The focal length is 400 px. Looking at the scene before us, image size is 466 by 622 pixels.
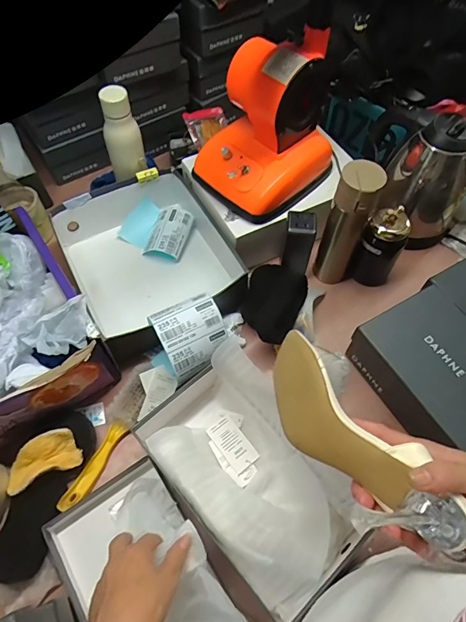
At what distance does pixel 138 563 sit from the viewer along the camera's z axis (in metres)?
0.383

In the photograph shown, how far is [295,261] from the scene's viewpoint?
708 mm

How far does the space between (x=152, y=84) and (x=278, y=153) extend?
329 mm

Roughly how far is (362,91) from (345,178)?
0.345 m

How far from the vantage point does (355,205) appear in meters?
0.575

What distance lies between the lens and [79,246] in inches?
30.88

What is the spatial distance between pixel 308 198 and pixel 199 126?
0.282 meters

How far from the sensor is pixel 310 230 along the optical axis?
0.656m

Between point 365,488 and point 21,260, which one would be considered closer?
point 365,488

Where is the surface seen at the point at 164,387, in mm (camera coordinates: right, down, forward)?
(-108, 120, 628)

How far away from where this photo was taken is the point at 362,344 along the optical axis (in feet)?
2.030

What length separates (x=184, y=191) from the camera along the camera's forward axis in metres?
0.805

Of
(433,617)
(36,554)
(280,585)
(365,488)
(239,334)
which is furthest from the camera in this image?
(239,334)

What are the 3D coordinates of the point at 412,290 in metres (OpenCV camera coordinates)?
(0.330, -0.037, 0.732)

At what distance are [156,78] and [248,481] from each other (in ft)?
2.474

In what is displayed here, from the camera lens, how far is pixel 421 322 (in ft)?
1.982

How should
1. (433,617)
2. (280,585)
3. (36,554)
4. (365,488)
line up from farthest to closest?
(36,554)
(280,585)
(365,488)
(433,617)

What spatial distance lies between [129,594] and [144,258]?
564mm

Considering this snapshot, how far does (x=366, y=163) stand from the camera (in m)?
0.575

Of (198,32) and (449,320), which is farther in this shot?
(198,32)

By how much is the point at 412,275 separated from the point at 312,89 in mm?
377

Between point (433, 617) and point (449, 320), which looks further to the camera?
point (449, 320)

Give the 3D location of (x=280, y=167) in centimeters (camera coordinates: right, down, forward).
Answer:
(8.0, -24.1, 67.0)
